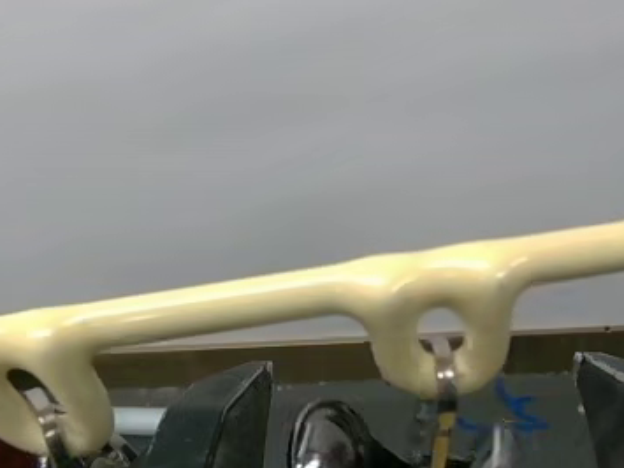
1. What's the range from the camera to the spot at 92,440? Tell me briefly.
The camera sees the spot at 92,440 at a depth of 0.116 metres.
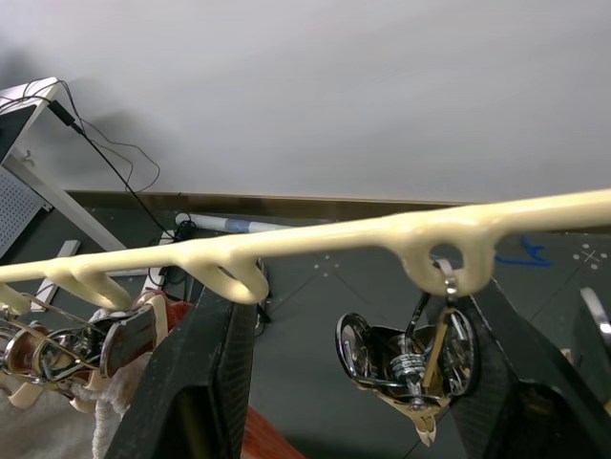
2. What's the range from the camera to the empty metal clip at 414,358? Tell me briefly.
The camera sees the empty metal clip at 414,358 at a depth of 0.078 metres.
